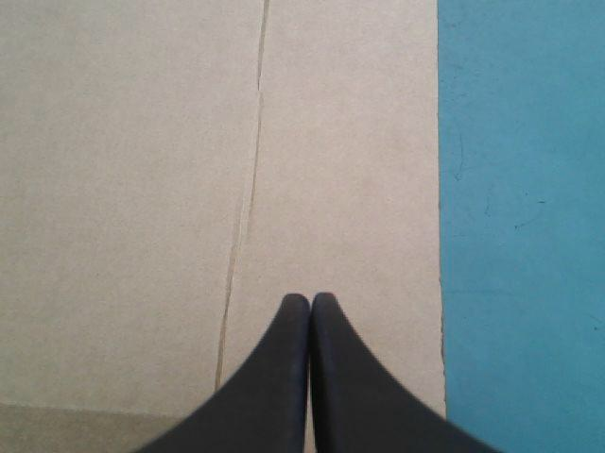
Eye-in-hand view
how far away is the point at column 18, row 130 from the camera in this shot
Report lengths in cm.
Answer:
26.3 cm
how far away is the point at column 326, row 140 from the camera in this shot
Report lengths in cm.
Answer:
25.4 cm
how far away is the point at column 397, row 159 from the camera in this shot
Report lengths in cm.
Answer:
24.9 cm
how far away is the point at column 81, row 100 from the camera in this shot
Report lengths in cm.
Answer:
26.8 cm
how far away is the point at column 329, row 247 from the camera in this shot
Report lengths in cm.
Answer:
23.5 cm
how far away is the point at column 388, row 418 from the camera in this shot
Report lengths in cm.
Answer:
6.7 cm
